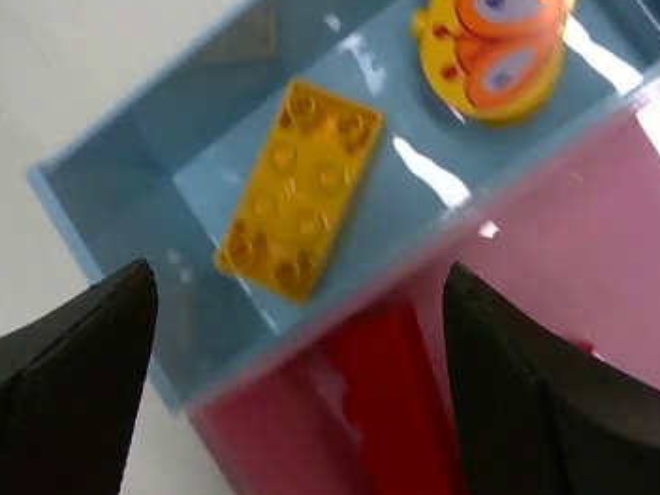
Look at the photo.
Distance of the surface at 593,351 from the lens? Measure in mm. 227 mm
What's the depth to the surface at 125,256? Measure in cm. 20.0 cm
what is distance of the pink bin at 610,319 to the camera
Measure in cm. 22.6 cm
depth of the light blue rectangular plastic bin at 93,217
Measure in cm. 19.9 cm
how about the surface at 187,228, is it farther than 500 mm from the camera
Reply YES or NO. NO
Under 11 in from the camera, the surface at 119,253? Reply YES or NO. YES
